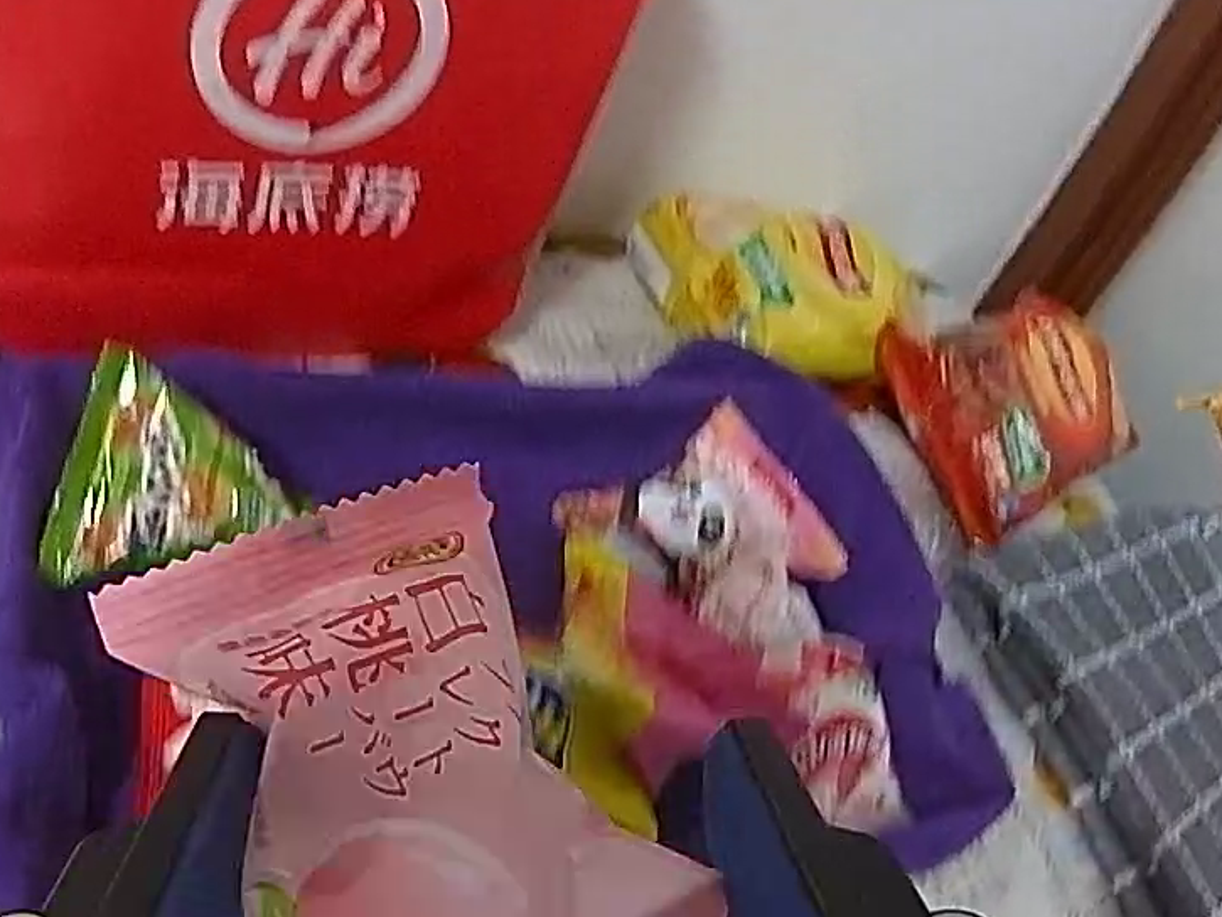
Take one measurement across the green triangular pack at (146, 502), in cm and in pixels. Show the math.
Physical span: about 7.0 cm
Opposite edges: (75, 589), (216, 419)
Apparent span = sqrt((216 - 75)^2 + (589 - 419)^2) = 221 px
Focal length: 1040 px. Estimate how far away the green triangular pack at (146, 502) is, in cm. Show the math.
Depth = focal length * physical span / apparent span = 1040 * 7.0 / 221 = 32.9 cm
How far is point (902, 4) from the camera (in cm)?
50.3
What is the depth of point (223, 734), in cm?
11.0
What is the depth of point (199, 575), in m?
0.123
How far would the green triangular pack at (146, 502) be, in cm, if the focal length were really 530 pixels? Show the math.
Depth = focal length * physical span / apparent span = 530 * 7.0 / 221 = 16.8 cm
